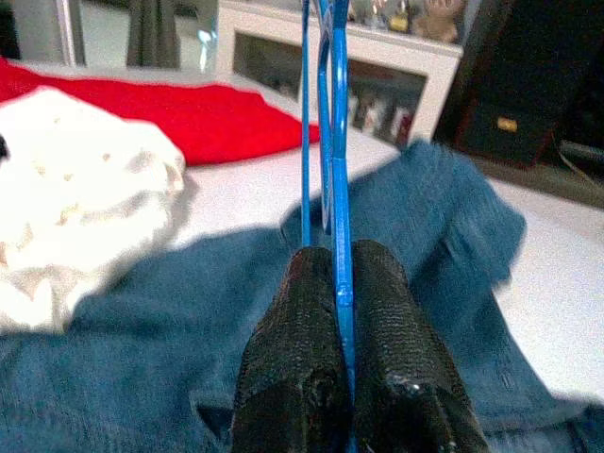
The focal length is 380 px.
The depth of the blue bar at pixel (336,190) is eighty-eight millimetres.
Looking through the camera, point (316,272) is about seventy-nine millimetres away.
The straight-line distance between point (180,127) and the blue bar at pixel (336,190) is five hundred twenty-one millimetres.
Measured in 3D, the distance from point (565,435) to point (218,278) is two hundred forty-three millimetres.
